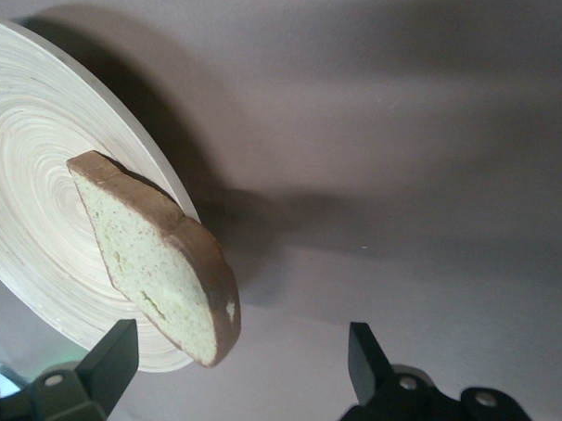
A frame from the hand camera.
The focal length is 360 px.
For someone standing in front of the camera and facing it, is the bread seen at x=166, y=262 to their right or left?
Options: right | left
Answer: right
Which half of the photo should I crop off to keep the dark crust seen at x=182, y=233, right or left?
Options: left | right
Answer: right
